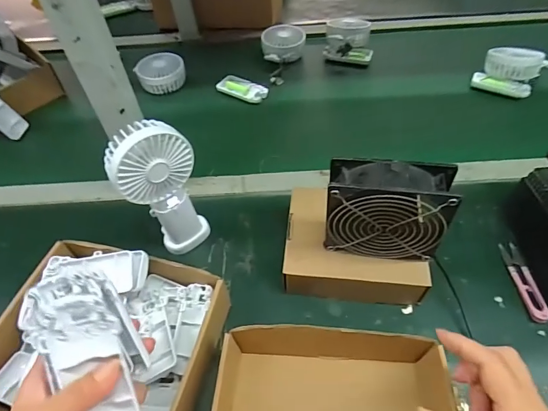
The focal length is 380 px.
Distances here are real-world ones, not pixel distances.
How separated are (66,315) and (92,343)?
28 mm

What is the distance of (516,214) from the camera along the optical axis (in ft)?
1.675

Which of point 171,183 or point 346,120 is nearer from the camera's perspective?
point 171,183

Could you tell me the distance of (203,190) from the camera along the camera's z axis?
1.850 ft

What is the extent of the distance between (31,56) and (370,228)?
70.2 cm

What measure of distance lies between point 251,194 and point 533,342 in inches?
15.39

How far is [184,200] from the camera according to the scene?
458mm

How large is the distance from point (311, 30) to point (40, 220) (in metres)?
0.622

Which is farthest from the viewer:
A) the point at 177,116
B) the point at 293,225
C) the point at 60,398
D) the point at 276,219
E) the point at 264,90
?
the point at 177,116

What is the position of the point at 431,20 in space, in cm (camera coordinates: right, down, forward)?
(32.9, -38.8, 78.8)

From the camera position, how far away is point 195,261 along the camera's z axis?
0.501 m

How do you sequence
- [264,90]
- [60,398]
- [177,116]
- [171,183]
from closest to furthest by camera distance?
[60,398] < [171,183] < [264,90] < [177,116]

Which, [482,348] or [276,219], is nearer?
[482,348]

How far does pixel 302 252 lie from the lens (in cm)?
44.2

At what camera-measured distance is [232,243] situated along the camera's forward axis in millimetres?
514

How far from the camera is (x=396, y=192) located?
350mm

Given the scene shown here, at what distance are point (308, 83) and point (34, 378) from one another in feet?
2.287

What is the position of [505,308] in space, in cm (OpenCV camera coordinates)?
(27.1, 12.1, 44.4)

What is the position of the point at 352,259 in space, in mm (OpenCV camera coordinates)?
(90, 62, 433)

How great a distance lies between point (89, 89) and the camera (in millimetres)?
415

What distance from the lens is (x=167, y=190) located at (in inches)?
16.66

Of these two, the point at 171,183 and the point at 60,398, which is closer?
the point at 60,398

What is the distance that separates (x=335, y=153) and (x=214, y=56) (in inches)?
13.50
